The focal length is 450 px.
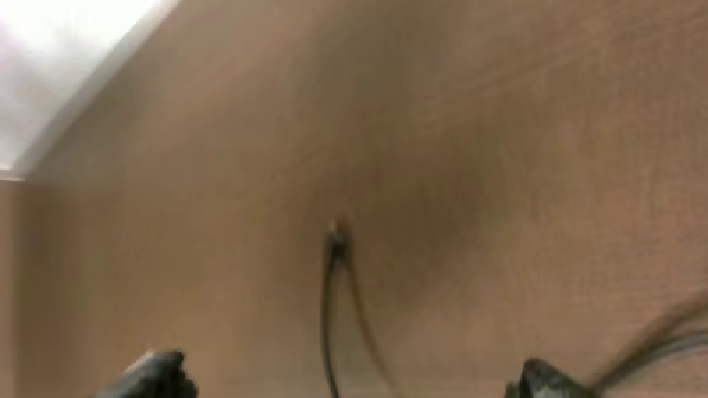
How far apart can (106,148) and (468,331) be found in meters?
0.527

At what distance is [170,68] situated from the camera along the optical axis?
471mm

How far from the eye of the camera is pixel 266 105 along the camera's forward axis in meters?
0.353

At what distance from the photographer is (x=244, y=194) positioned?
0.363 meters

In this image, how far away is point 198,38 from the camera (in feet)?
1.435

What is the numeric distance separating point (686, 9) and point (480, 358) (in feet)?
0.563

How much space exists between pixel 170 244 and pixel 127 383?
1.277ft

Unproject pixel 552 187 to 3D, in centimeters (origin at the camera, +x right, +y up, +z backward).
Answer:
(9.0, 0.5, -20.3)

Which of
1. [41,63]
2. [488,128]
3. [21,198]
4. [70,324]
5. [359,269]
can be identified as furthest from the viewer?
[21,198]

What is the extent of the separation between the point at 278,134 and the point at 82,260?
42.1 cm

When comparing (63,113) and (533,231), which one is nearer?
(533,231)

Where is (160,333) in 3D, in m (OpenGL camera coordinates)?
(-0.188, -0.131, -0.435)

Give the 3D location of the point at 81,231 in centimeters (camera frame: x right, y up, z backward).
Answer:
(-37.1, -4.5, -61.1)

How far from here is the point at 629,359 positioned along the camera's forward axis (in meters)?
0.176

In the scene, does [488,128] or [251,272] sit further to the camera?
[251,272]

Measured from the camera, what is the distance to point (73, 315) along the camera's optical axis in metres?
0.604

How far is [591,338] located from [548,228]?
4.9 centimetres

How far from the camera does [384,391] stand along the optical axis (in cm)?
25.4

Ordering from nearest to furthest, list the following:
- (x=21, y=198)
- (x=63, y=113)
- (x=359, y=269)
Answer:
(x=359, y=269)
(x=63, y=113)
(x=21, y=198)

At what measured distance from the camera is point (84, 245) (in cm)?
59.8

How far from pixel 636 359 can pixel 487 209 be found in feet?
0.290

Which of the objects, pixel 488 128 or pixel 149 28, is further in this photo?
pixel 149 28

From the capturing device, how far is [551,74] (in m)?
0.209
